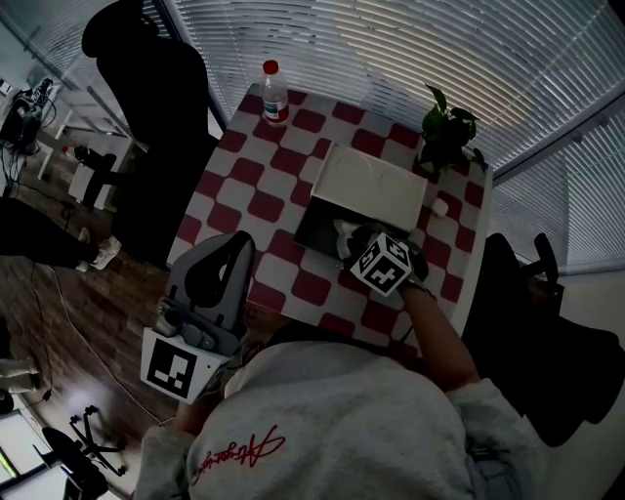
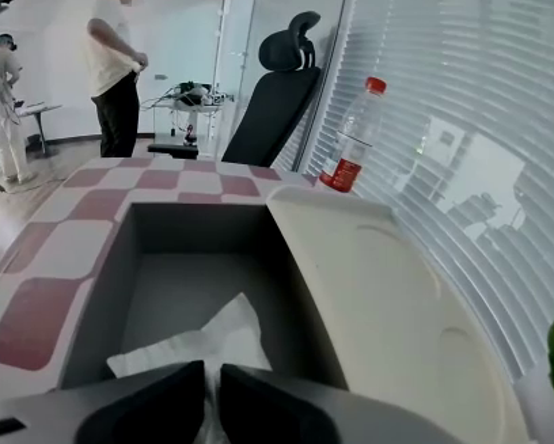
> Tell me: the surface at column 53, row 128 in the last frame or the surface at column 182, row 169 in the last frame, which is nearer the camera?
The surface at column 182, row 169 in the last frame.
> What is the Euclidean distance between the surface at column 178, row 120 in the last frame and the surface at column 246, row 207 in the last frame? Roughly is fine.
307 cm.
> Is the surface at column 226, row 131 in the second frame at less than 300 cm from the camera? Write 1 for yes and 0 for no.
1
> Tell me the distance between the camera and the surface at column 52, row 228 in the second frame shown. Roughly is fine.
15 cm.
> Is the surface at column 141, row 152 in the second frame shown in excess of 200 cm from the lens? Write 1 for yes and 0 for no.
1
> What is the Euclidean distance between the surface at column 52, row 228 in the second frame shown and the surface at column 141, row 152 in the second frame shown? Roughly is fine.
298 cm.
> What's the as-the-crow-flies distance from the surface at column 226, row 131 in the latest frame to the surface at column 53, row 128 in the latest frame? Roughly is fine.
339 cm.
